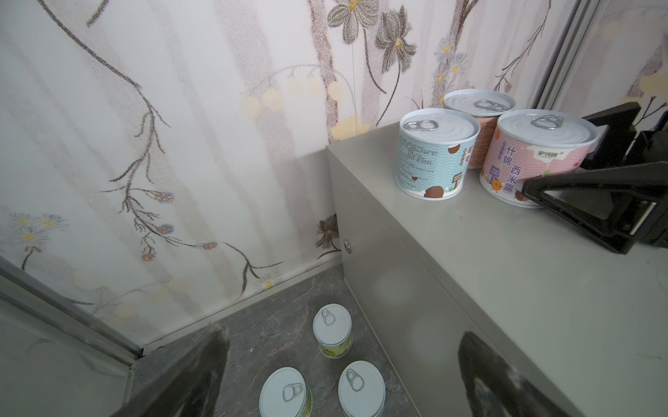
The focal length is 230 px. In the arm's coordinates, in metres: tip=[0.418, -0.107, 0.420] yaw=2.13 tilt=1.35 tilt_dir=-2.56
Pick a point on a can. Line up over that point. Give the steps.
Can: at (437, 132)
Going straight down, the gripper lands at: (348, 386)
Gap right in the picture ≈ 0.095 m
Gap up in the picture ≈ 0.172 m
Picture right, in the arm's axes = (cos(yaw), sin(yaw)) = (cos(2.13), sin(2.13)) = (-0.531, 0.848)
Picture up, in the arm's axes = (-sin(yaw), cos(yaw)) = (-0.848, -0.531)
Move = gap right × picture right + gap up × picture up = 0.095 × (-0.531, 0.848) + 0.172 × (-0.848, -0.531) = (-0.196, -0.011) m
Target = tip + move = (0.418, -0.107) + (-0.196, -0.011) = (0.222, -0.118) m
Length of the move = √((-0.196)² + (-0.011)²) = 0.196 m
Lined up before the move (within 0.02 m)? 0.196 ≥ 0.02, so no
